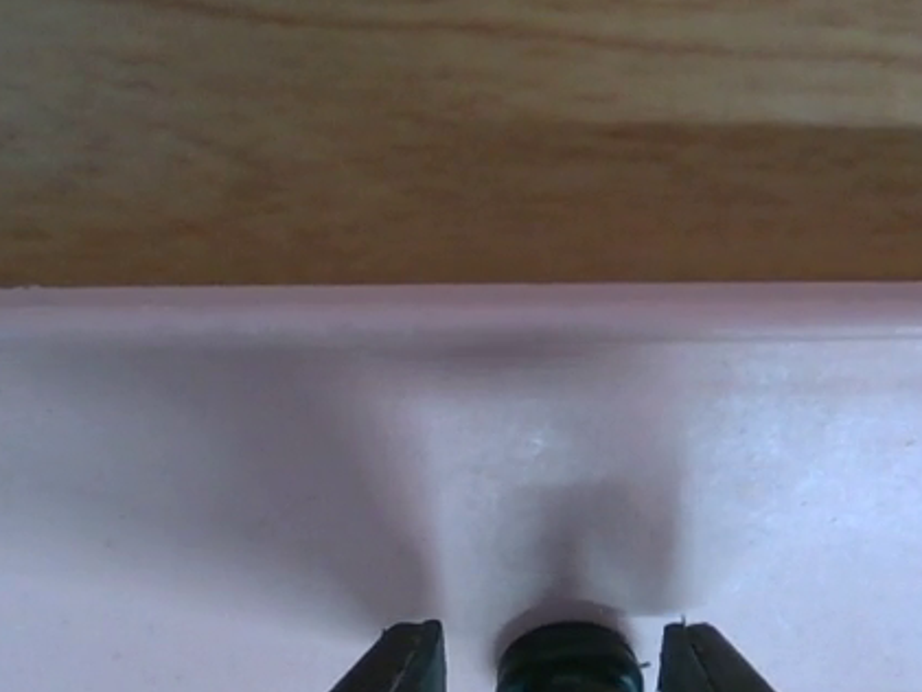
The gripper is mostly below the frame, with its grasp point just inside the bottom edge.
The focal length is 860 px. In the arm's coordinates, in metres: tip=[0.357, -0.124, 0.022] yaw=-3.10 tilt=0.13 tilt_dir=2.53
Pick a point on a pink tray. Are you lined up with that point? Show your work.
Pink tray: at (152, 506)
Going straight down, the gripper lands at: (556, 676)
Gap right in the image ~ -0.042 m
Gap up in the image ~ 0.021 m
Image right, in the arm's axes = (cos(yaw), sin(yaw)) = (cos(-3.10), sin(-3.10)) = (-0.999, -0.042)
Image up, in the arm's axes = (-sin(yaw), cos(yaw)) = (0.042, -0.999)
Move = gap right * image right + gap up * image up = -0.042 * (-0.999, -0.042) + 0.021 * (0.042, -0.999) = (0.043, -0.019) m
Target = tip + move = (0.357, -0.124) + (0.043, -0.019) = (0.400, -0.143) m
Distance to move = sqrt(0.043**2 + (-0.019)**2) = 0.047 m
Lined up (within 0.02 m)? 0.047 >= 0.02, so no
